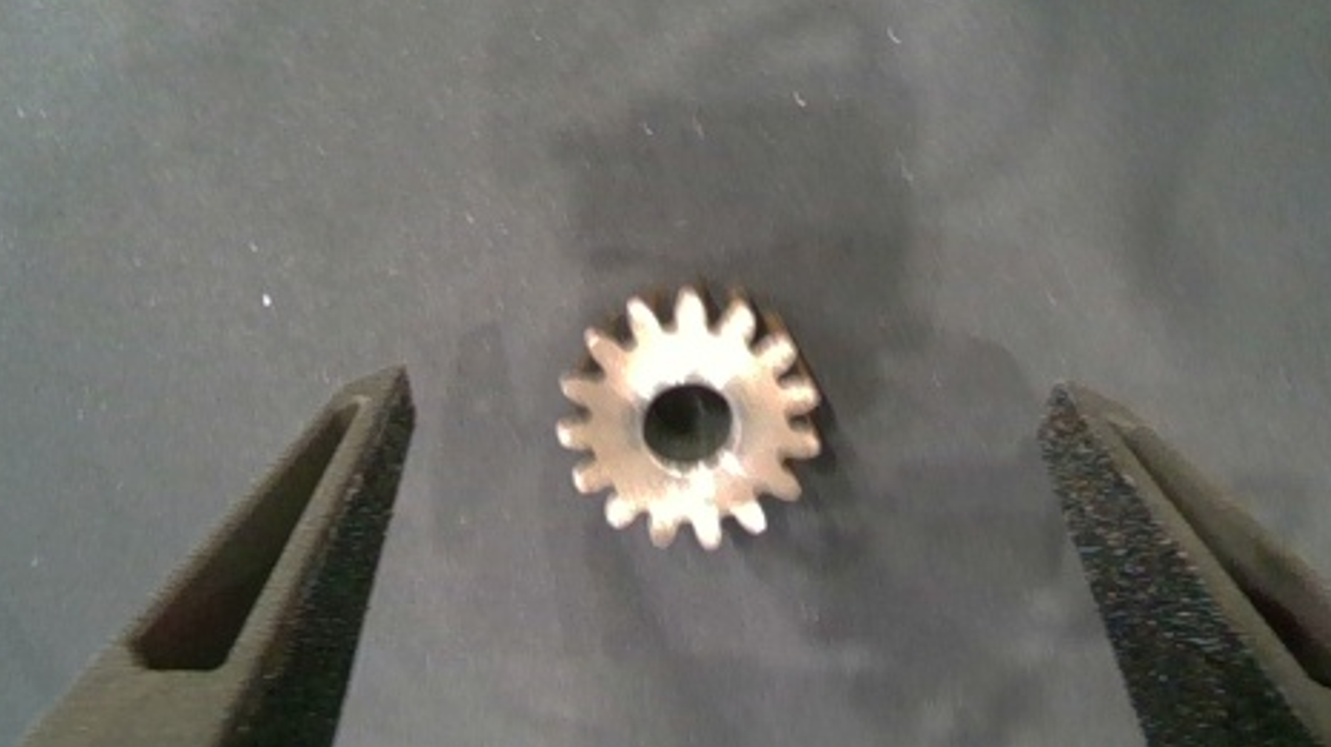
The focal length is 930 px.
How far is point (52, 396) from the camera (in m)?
0.184
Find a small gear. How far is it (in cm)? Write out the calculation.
Location: (696, 399)
Endpoints: (610, 497), (778, 329)
Span in the image = √((778 - 610)² + (497 - 329)²) = 238 px
Physical span ≈ 4.0 cm
Depth = focal length · physical span / span in the image = 930 · 4.0 / 238 = 15.6 cm
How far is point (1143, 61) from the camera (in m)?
0.160
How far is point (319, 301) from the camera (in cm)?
17.7
